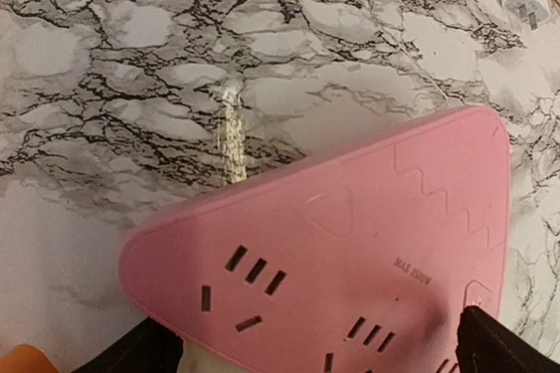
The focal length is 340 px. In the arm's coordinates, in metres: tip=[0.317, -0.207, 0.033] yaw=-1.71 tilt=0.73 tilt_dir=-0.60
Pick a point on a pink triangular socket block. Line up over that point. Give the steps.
Pink triangular socket block: pixel (328, 271)
Going straight down, the gripper lands at: (316, 332)
Gap right in the picture ≈ 0.000 m
Gap up in the picture ≈ 0.021 m
Picture right, in the arm's axes = (cos(yaw), sin(yaw)) = (cos(-1.71), sin(-1.71)) = (-0.139, -0.990)
Picture up, in the arm's axes = (-sin(yaw), cos(yaw)) = (0.990, -0.139)
Move = gap right × picture right + gap up × picture up = 0.000 × (-0.139, -0.990) + 0.021 × (0.990, -0.139) = (0.021, -0.003) m
Goal = tip + move = (0.317, -0.207) + (0.021, -0.003) = (0.338, -0.210) m
Length of the move = √(0.021² + (-0.003)²) = 0.021 m
Lined up before moving (within 0.02 m)? 0.021 ≥ 0.02, so no
